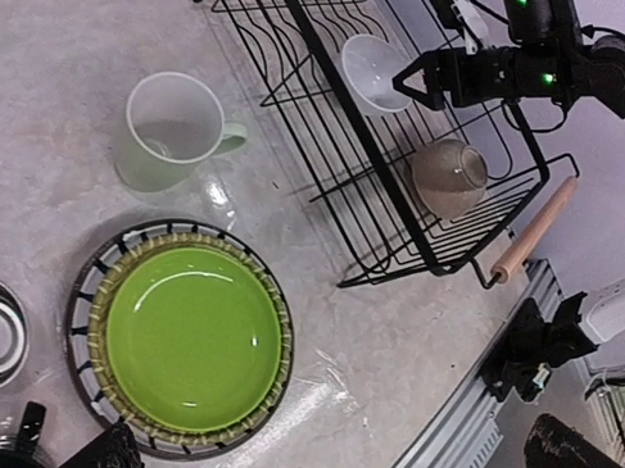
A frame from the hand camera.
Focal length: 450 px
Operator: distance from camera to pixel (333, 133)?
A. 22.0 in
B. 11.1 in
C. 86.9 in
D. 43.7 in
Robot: A
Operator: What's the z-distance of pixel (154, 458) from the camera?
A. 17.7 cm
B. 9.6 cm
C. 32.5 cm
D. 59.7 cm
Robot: C
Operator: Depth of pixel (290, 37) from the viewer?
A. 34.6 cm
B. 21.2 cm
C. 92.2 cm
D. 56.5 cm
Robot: D
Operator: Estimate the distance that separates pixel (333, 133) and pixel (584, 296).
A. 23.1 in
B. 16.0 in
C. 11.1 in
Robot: B
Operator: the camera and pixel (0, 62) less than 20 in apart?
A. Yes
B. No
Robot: A
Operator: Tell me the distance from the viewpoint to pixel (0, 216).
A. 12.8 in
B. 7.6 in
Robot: A
